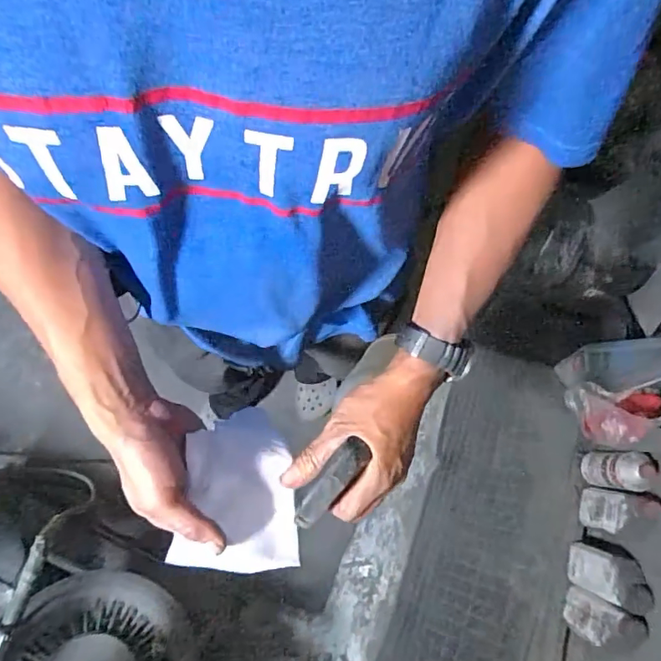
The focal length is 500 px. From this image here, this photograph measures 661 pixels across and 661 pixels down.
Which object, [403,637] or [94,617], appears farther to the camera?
[403,637]

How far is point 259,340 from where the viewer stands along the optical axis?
19.06 inches

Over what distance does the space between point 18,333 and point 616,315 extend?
1.478m

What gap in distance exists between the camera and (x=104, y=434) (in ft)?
1.316

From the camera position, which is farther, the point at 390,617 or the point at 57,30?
the point at 390,617

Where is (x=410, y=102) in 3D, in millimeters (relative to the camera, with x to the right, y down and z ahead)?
(37, -107, 236)

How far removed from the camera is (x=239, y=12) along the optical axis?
0.188 metres

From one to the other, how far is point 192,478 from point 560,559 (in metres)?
1.083

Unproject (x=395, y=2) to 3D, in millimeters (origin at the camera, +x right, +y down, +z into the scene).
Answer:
(25, -126, 193)

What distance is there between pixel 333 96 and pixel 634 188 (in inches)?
40.80

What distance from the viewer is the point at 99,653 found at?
91.8 cm

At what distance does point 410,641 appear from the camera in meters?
1.183

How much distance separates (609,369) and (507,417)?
1.011ft

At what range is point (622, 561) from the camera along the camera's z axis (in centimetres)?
101.6

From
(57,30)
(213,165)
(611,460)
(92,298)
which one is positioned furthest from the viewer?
(611,460)

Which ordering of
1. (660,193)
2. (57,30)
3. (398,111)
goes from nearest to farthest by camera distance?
(57,30) → (398,111) → (660,193)

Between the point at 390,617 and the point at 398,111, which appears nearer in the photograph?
the point at 398,111

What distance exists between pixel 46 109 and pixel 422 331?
29.9cm

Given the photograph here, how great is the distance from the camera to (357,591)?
1.209 meters

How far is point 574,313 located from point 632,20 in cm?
101.2

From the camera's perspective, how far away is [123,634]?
1004 mm

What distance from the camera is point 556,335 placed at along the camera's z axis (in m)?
1.189

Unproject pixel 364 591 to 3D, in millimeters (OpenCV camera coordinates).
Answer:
(82, 630, 1211)
